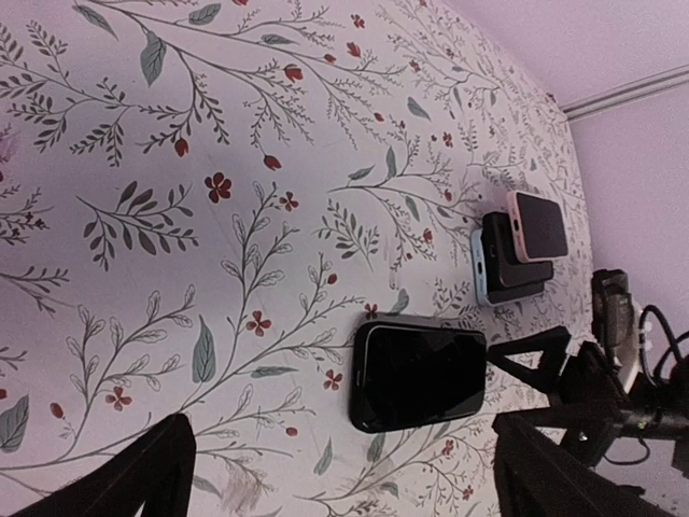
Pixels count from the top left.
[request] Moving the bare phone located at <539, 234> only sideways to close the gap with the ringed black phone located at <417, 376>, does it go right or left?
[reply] Left
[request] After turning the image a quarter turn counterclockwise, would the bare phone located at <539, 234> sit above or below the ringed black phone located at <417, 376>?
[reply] Above
